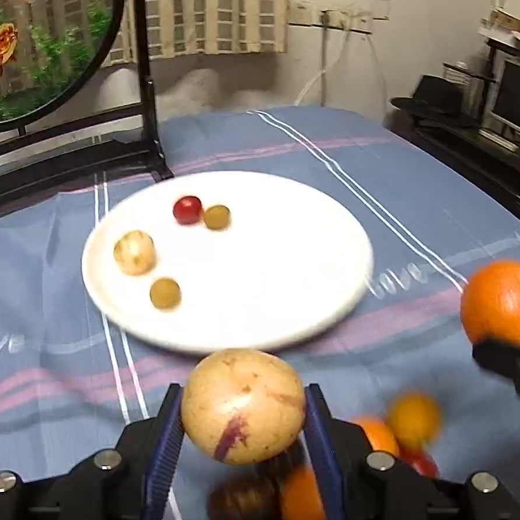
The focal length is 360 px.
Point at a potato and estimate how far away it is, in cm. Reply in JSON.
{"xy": [243, 398], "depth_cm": 10.0}
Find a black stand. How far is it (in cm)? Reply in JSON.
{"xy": [33, 182], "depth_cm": 40.1}
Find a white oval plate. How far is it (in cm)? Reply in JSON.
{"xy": [270, 281], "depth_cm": 31.1}
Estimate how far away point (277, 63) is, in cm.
98.2
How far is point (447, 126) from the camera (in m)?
0.94
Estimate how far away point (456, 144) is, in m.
0.99
